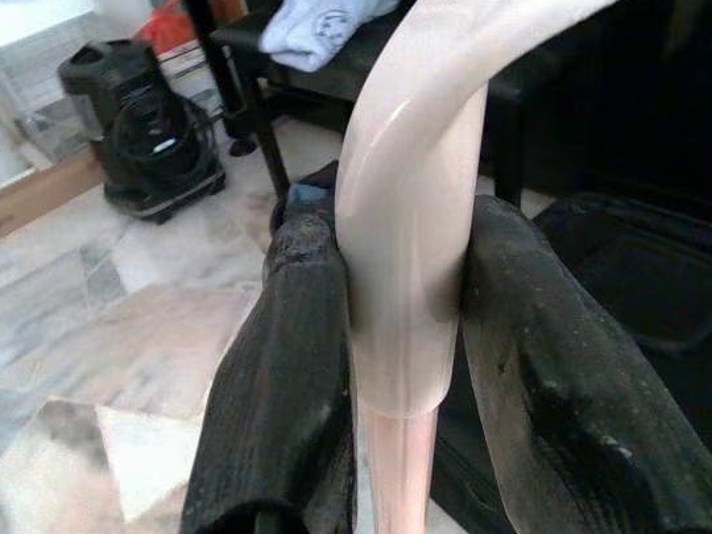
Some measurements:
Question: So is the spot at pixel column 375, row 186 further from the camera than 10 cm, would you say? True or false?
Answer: false

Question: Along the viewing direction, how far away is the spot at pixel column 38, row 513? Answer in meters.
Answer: about 0.884 m

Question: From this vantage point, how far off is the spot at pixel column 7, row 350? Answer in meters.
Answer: about 1.169 m

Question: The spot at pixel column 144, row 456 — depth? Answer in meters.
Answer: about 0.922 m

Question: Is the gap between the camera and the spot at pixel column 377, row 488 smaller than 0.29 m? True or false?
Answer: true

